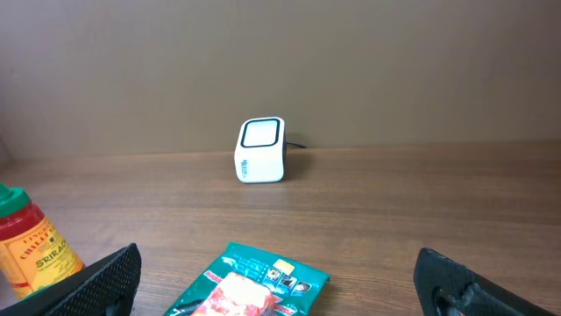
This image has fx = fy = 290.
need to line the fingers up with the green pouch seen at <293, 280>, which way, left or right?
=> right
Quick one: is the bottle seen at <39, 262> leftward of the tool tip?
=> yes
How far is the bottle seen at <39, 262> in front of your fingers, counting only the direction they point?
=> 13.0 cm
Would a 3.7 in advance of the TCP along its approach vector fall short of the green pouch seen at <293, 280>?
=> yes
